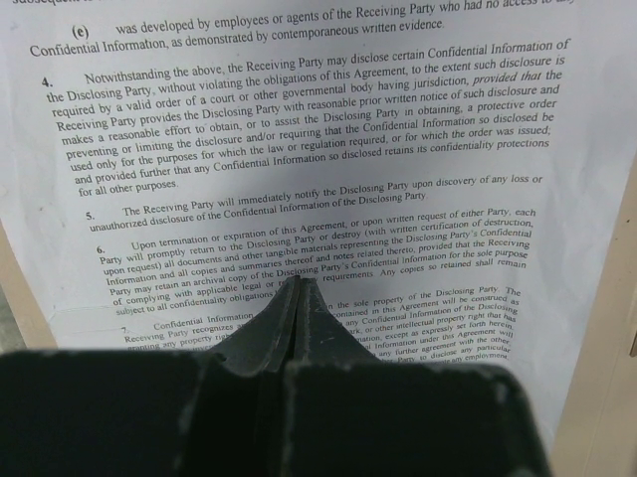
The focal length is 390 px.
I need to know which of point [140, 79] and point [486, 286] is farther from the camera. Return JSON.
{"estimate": "point [486, 286]"}
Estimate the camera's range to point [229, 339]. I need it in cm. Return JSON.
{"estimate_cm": 8.7}
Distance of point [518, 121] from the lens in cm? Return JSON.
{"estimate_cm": 13.3}
